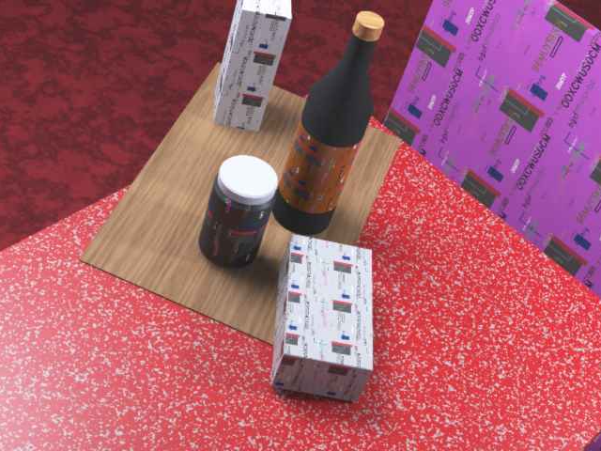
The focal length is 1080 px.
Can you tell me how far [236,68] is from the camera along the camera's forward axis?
1.365 m

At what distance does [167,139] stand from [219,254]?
0.219 m

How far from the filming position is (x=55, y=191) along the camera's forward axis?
98.70 inches

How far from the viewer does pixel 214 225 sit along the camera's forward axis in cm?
122.3

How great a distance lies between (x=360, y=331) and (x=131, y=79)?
71.49 inches

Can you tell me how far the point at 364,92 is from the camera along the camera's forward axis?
3.933ft

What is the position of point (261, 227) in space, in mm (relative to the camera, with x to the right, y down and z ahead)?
(-44, 3, 1227)

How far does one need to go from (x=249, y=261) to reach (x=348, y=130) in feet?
0.640

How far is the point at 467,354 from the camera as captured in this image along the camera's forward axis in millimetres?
1271

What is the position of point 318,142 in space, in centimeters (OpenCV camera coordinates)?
(2.1, -9.4, 122.9)

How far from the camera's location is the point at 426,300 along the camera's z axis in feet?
4.314

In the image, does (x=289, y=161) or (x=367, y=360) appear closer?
(x=367, y=360)

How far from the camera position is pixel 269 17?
1310 mm

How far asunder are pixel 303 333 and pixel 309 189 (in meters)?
0.203

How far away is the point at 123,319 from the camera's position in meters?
1.182

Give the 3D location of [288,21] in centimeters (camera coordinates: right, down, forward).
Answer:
(-1.4, -24.8, 131.5)

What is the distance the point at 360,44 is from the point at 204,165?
0.310m

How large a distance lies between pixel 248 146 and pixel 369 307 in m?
0.329

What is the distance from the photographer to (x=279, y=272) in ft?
4.196

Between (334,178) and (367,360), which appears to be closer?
(367,360)

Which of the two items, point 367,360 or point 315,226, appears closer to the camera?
point 367,360
